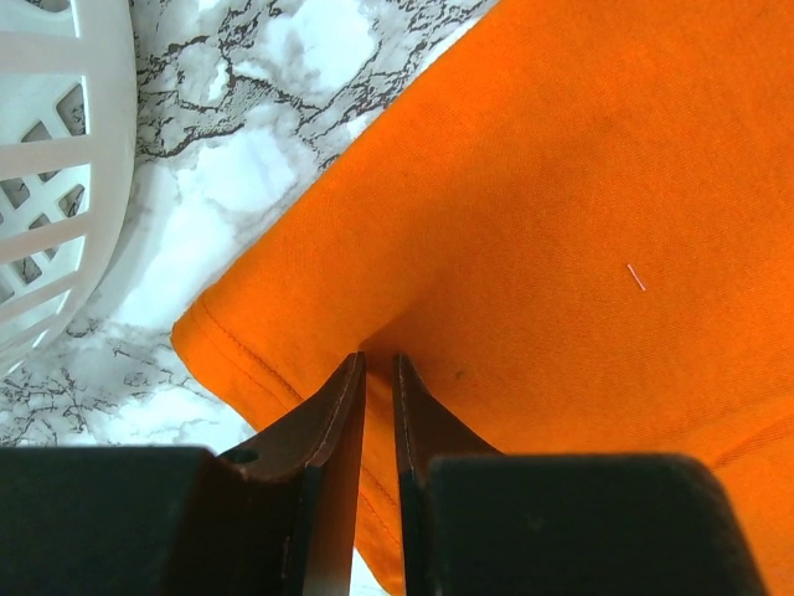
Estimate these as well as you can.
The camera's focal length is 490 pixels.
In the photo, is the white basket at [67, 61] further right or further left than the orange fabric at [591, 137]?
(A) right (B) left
(B) left

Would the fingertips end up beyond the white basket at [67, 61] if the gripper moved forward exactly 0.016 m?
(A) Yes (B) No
(B) No

